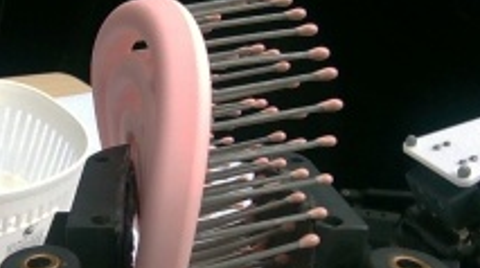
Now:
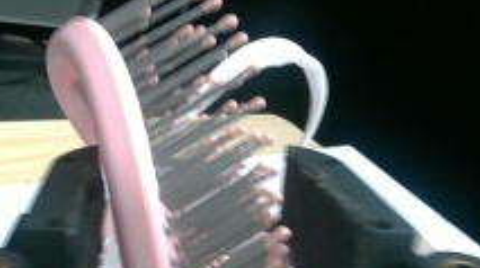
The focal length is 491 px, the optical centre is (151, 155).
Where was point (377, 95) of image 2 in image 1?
hidden
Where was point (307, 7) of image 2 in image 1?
out of view
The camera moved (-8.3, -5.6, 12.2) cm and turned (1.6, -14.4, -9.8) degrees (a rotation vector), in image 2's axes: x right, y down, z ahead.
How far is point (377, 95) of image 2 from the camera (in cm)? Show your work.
Match in image 1: hidden, so can't triangulate
Estimated depth ≈ 136.2 cm
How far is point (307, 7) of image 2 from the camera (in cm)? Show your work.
Match in image 1: out of view, so can't triangulate
Estimated depth ≈ 150.0 cm
